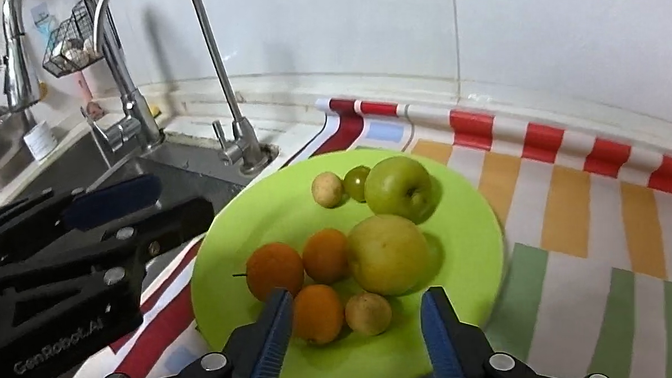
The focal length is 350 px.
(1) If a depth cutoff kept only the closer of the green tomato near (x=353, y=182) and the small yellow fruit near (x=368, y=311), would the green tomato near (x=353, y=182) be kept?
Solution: no
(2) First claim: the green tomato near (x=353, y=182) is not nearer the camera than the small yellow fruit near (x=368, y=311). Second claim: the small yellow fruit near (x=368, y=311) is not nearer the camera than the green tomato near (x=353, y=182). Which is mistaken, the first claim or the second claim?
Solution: the second claim
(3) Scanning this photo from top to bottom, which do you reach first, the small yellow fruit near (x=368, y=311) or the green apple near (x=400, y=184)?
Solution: the green apple
